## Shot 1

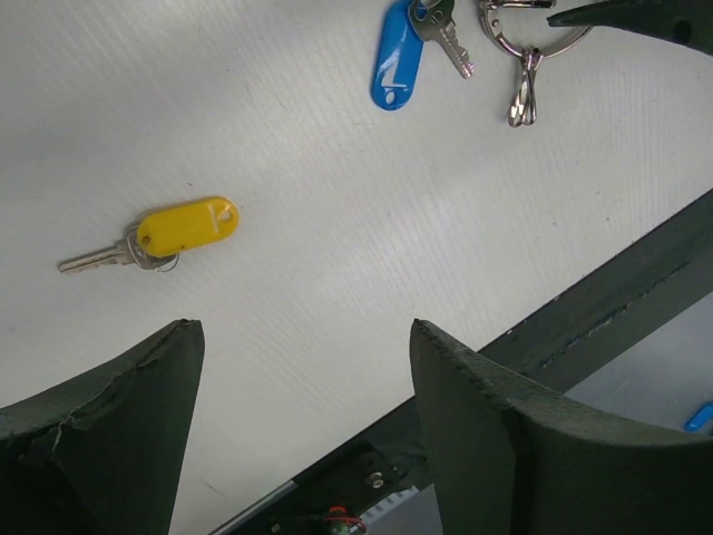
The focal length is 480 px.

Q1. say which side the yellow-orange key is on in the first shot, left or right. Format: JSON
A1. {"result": "left"}

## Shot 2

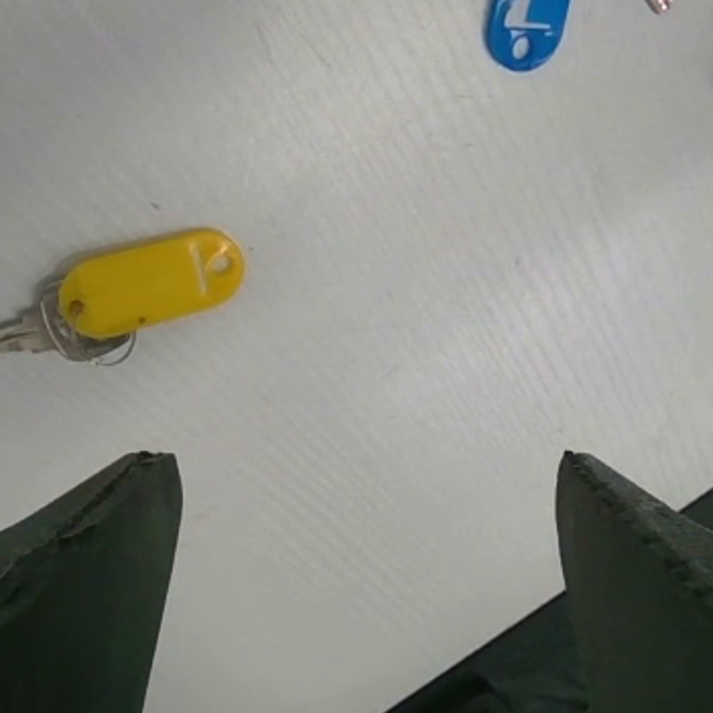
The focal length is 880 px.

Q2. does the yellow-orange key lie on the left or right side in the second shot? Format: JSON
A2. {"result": "left"}

